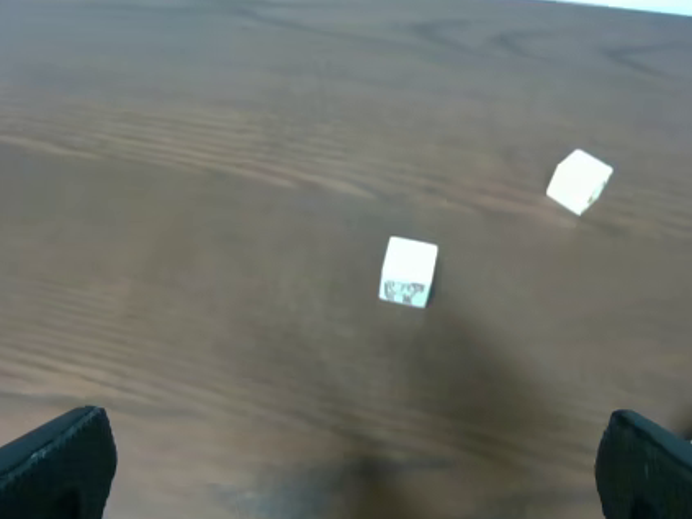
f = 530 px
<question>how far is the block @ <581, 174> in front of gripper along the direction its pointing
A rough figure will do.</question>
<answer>Roughly 29cm ahead of the tips.</answer>
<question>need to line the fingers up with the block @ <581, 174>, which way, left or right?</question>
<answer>Right, as far as I can tell.</answer>
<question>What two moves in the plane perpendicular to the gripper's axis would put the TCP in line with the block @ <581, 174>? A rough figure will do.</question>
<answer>It's 16cm right and 5cm down in the gripper's frame.</answer>
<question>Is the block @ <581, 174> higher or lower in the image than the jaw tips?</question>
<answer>The block @ <581, 174> is higher in the image.</answer>
